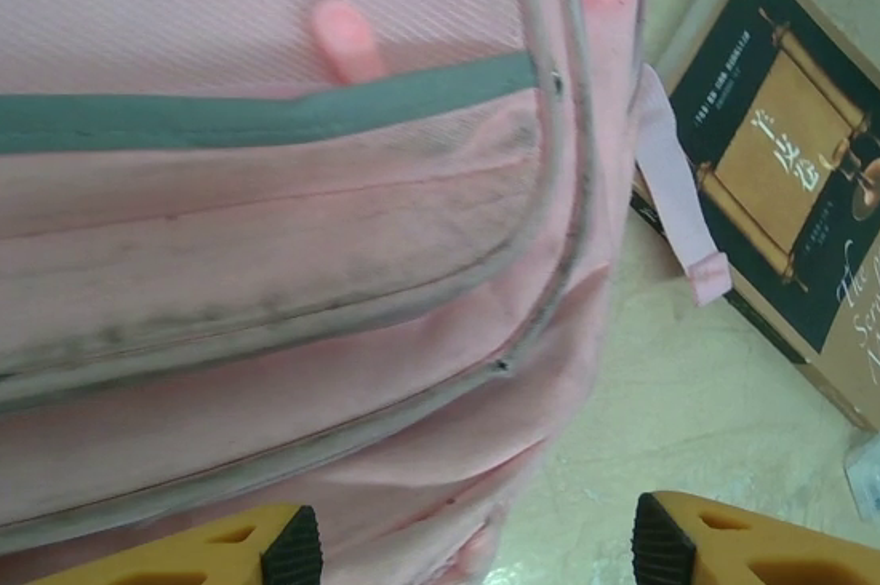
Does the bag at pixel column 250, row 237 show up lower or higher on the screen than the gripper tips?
higher

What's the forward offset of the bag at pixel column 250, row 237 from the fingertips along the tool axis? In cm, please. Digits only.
5

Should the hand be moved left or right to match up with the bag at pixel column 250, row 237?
left

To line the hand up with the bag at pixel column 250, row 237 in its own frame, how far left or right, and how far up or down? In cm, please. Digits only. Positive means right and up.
(-4, 3)

